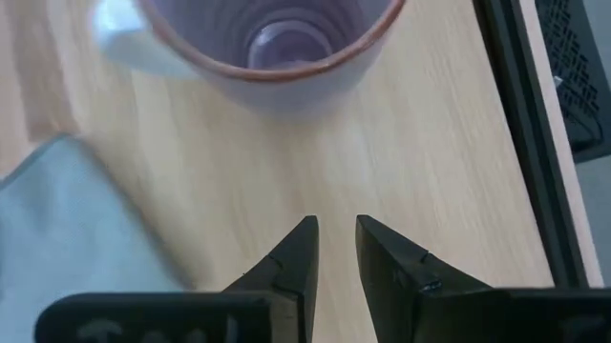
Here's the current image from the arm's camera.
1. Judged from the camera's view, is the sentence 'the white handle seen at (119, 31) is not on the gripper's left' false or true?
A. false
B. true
A
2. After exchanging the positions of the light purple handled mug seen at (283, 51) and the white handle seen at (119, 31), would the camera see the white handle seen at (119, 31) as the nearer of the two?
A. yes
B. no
B
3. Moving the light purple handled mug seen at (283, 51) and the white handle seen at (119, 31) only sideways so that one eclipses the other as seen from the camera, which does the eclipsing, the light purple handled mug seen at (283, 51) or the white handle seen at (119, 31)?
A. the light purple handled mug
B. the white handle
B
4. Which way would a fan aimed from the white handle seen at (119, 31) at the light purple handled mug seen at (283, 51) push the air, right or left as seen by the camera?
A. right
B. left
A
